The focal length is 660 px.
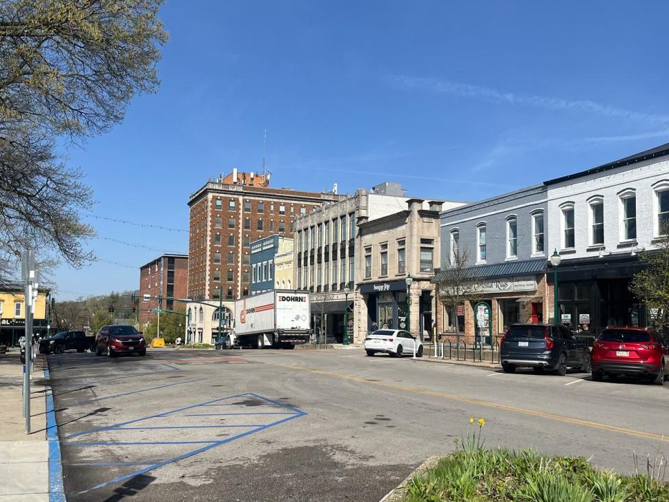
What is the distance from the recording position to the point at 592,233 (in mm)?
32176

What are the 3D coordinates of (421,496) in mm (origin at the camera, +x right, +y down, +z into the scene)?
(691, 1957, 5208)

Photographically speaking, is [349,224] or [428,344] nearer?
[428,344]

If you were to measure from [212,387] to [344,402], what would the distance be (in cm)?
448

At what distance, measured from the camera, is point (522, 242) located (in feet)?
119

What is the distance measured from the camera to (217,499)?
21.6 ft

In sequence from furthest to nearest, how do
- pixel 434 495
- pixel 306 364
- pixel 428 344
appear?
1. pixel 428 344
2. pixel 306 364
3. pixel 434 495

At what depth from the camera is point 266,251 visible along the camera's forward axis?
76.1m

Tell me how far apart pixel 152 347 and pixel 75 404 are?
42.1 meters

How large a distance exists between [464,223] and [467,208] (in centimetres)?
92

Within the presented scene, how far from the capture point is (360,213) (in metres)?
55.3

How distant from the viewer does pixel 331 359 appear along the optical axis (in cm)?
3057

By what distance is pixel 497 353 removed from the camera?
107 feet

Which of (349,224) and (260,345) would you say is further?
(349,224)

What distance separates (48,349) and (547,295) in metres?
32.9

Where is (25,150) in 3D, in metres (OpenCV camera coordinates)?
(-8.69, -2.82, 18.21)

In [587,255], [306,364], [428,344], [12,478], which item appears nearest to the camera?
[12,478]

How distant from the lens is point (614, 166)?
3094 centimetres

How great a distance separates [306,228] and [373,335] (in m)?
31.1

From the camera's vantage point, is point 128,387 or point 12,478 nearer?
point 12,478

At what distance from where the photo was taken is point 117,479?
7456 millimetres

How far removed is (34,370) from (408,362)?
15.8m

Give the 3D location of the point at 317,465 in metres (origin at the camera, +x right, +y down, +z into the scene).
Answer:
(-0.21, 2.66, 8.08)
